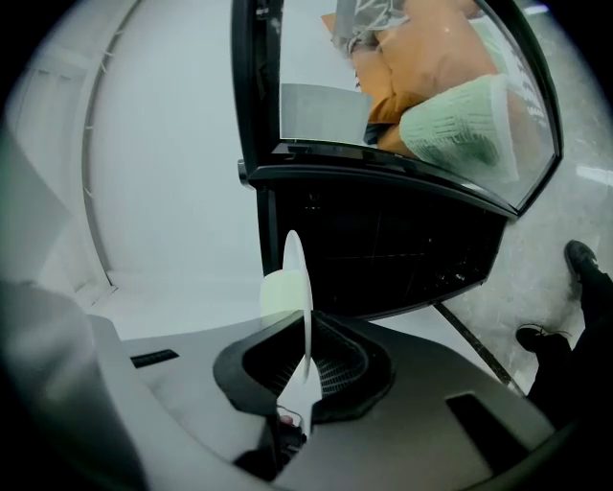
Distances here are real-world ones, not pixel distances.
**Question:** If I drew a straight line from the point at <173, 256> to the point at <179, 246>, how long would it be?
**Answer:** 9.5 centimeters

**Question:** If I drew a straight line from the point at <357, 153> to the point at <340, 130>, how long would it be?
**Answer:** 3.6 centimeters

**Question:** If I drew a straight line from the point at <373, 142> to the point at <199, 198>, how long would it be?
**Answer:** 95.1 centimeters

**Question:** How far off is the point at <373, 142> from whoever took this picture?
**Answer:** Around 60.1 centimeters.

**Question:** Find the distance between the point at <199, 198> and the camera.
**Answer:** Around 66.2 centimeters.

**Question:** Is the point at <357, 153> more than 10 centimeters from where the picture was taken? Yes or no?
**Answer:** Yes

